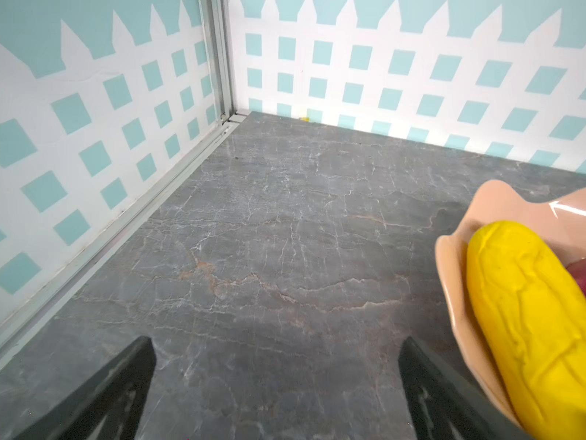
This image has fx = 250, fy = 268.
Question: Identify whether the fruit bowl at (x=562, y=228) is left or right of the gripper in the image. Answer in a sentence.
Answer: It's right for the fruit bowl.

Question: Please find the distance between the yellow oblong fruit and the gripper's fingertips. In cm, please. Tell me briefly.
Answer: Around 14.2 cm, I'd say.

Question: How far does the arm still need to advance before the fingertips are even with the fruit bowl, in cm? Tell me briefly.
Answer: Around 11.8 cm forward.

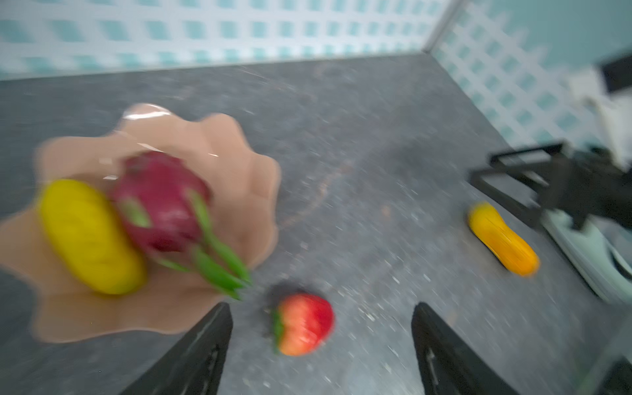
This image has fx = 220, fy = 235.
Question: Identify whether the strawberry is left or right of the gripper in the image. Answer in a sentence.
Answer: It's left for the strawberry.

Question: Please find the distance between the dragon fruit at (x=161, y=198) and the gripper's fingertips. In cm, please. Tell me briefly.
Answer: Around 19.8 cm, I'd say.

Question: How far does the arm still need to advance before the fingertips are even with the yellow fruit at (x=514, y=252), in cm? Tell me briefly.
Answer: Around 21.5 cm forward.

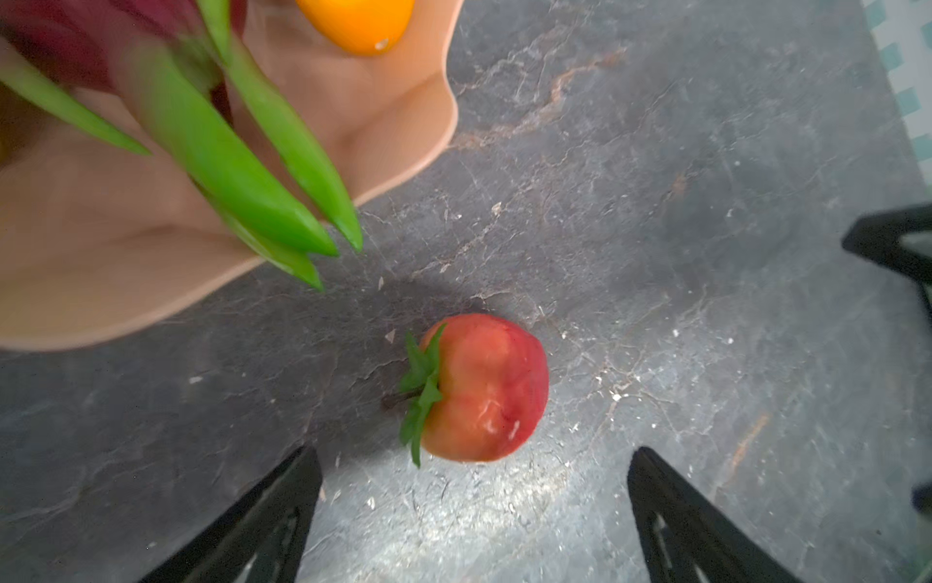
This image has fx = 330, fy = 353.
Question: Identify whether the yellow fruit at (x=364, y=25) is left or right of the gripper in the image. Answer in a sentence.
Answer: It's left for the yellow fruit at (x=364, y=25).

Question: Please find the distance between the fruit bowl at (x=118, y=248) and the gripper's fingertips. In cm, please. Tell me briefly.
Answer: Around 11.9 cm, I'd say.

Question: How far does the arm still need to advance before the fingertips are even with the yellow fruit at (x=364, y=25), in cm? Tell me briefly.
Answer: Around 8.1 cm forward.

